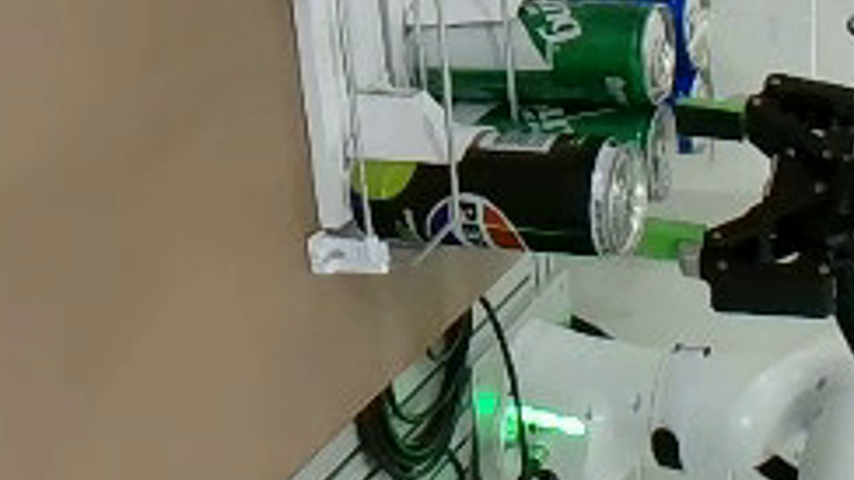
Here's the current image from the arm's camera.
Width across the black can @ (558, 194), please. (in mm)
51

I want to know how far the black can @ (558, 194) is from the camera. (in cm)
56.1

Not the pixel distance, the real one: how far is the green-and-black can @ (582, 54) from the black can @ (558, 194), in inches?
3.6

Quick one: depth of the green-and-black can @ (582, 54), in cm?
62.3

